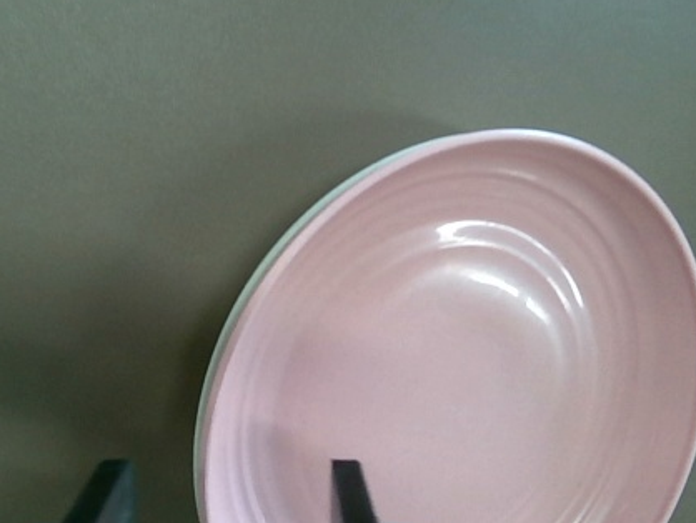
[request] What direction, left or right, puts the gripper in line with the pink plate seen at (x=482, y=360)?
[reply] Right.
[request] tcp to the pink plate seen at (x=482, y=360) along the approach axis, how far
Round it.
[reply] 7 centimeters.
